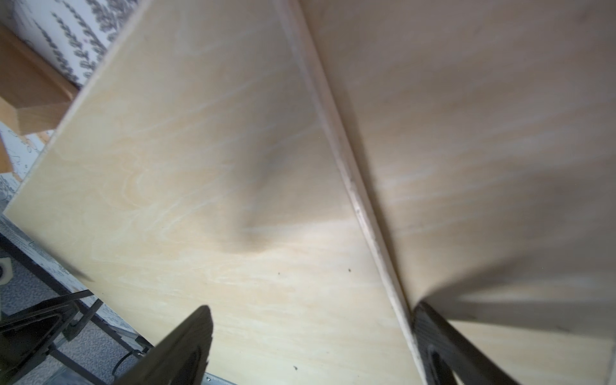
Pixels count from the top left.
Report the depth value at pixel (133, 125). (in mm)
It's roughly 97 millimeters from the lens.

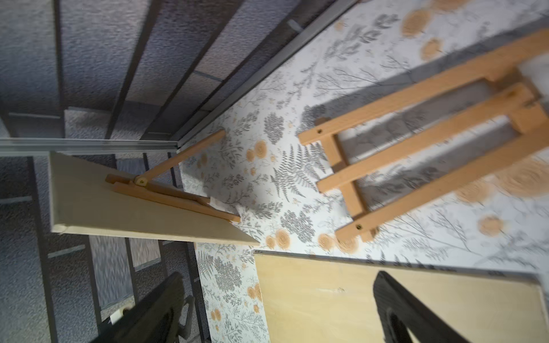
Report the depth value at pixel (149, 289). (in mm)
It's roughly 655 millimeters from the lens.

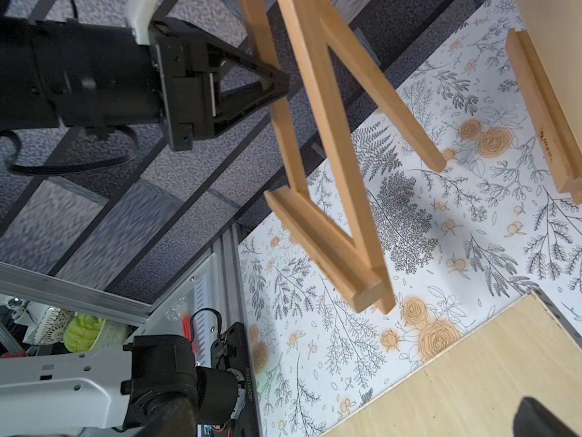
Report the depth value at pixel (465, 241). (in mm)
It's roughly 317 millimeters from the lens.

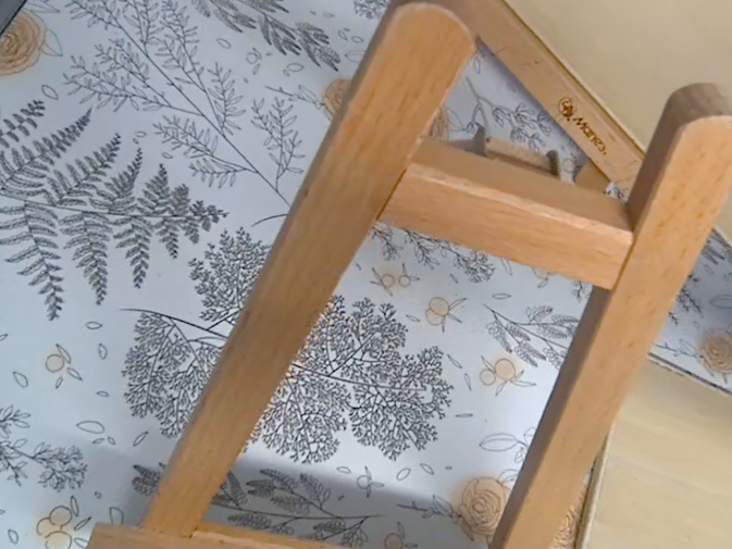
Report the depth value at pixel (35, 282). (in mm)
It's roughly 363 millimeters from the lens.

